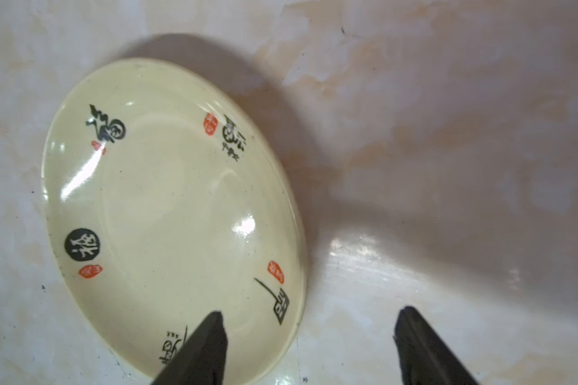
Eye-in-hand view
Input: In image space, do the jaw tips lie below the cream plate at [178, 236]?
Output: yes
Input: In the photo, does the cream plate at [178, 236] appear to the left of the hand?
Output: yes
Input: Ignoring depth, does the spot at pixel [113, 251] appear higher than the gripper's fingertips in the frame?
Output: yes
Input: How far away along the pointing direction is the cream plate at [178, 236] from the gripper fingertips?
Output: 6.1 centimetres
